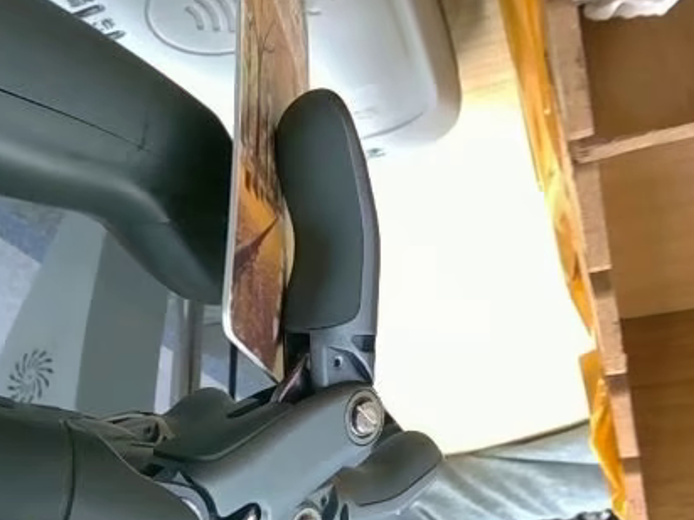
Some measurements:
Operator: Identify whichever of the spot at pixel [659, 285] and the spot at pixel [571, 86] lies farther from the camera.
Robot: the spot at pixel [659, 285]
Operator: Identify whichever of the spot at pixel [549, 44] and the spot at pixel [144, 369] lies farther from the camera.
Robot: the spot at pixel [144, 369]
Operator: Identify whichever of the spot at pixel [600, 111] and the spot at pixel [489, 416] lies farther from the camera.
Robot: the spot at pixel [489, 416]
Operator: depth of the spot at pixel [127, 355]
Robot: 47.7 in
